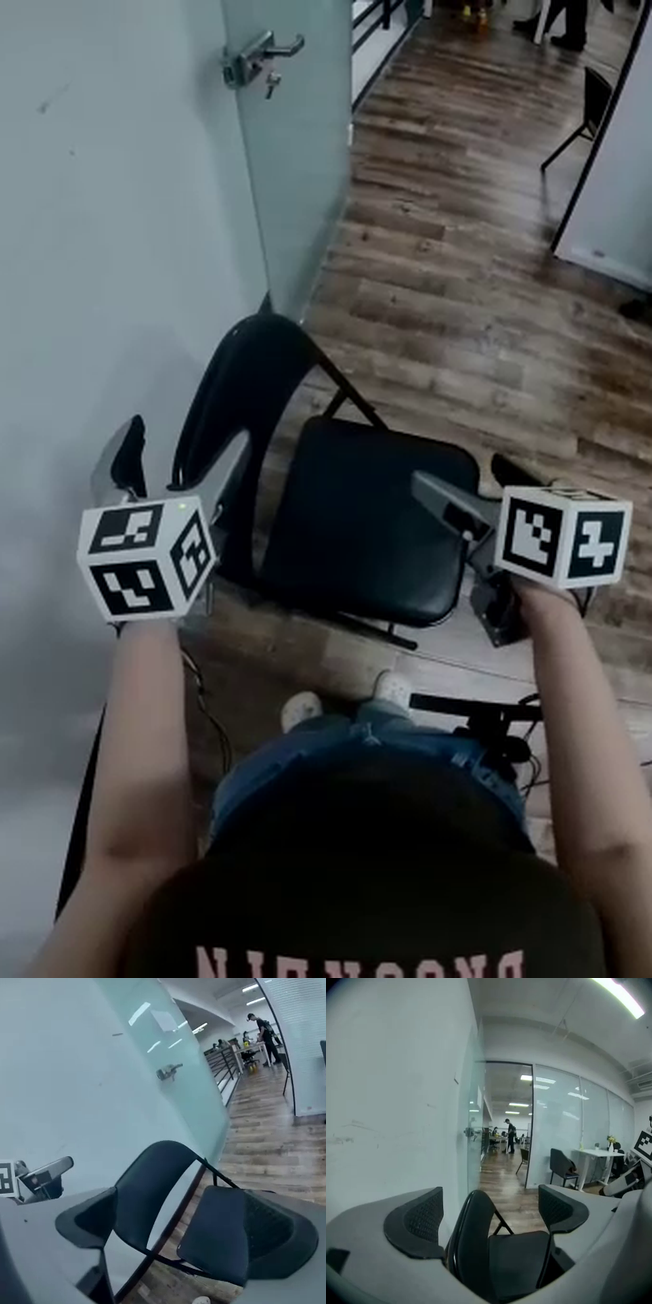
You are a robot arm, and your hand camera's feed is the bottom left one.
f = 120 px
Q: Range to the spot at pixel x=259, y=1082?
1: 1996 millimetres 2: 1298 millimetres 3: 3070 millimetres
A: 1
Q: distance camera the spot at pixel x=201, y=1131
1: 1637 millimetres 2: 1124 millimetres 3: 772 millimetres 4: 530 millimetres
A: 2
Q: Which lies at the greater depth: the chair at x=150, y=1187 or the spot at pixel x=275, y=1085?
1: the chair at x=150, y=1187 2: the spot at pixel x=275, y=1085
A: 2
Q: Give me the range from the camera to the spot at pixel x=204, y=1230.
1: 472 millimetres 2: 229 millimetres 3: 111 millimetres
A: 1
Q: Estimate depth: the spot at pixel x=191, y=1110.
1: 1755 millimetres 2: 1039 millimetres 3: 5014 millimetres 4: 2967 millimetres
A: 2
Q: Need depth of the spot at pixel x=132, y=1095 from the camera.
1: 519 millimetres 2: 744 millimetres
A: 2
